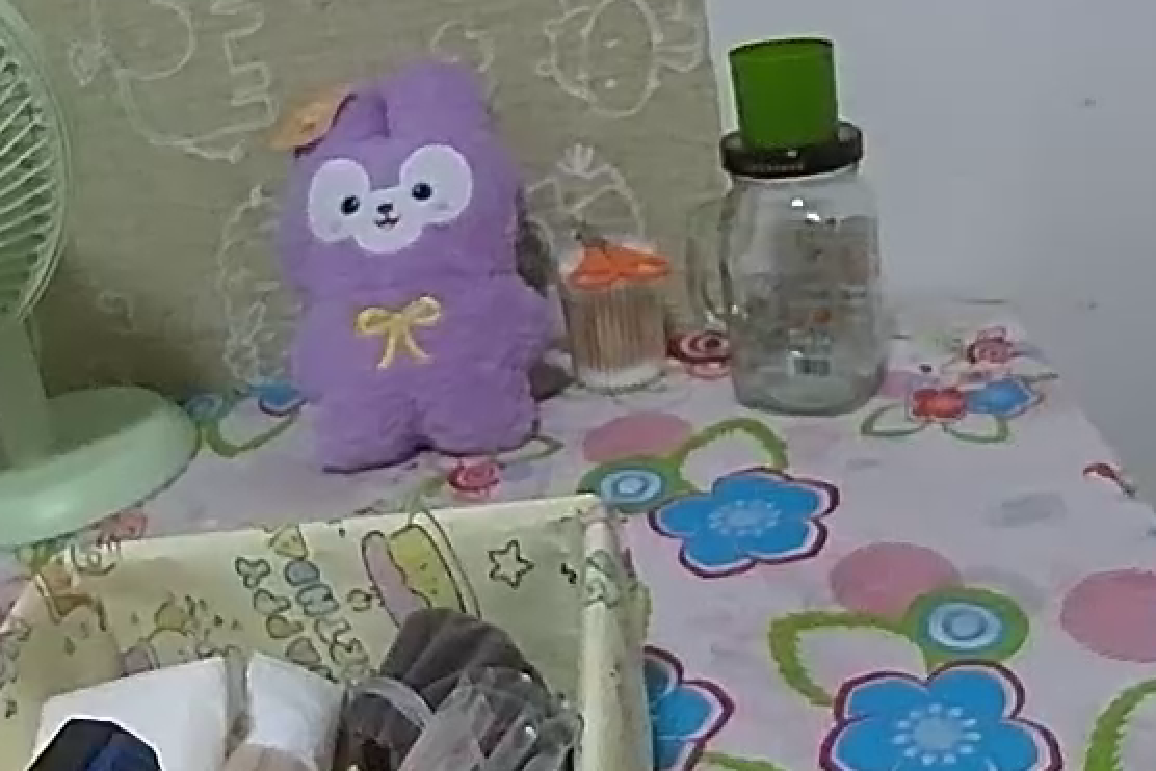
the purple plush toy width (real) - 124 mm.
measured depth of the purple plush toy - 643 mm.
